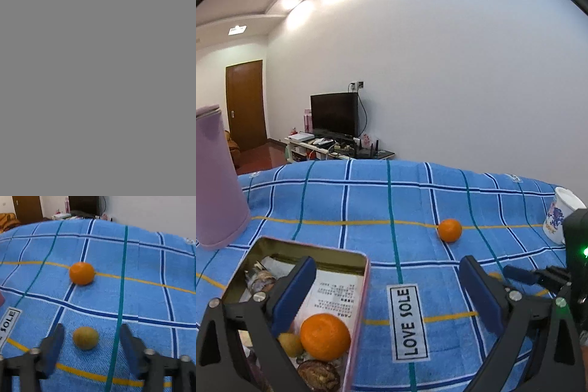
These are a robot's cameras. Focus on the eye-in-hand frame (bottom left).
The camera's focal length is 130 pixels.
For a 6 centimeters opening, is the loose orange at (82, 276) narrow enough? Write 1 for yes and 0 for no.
1
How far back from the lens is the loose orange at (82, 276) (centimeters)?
19.1 centimeters
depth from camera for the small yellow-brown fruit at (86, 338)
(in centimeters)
12.2 centimeters
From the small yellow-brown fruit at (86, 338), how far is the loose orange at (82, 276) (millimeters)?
99 millimeters
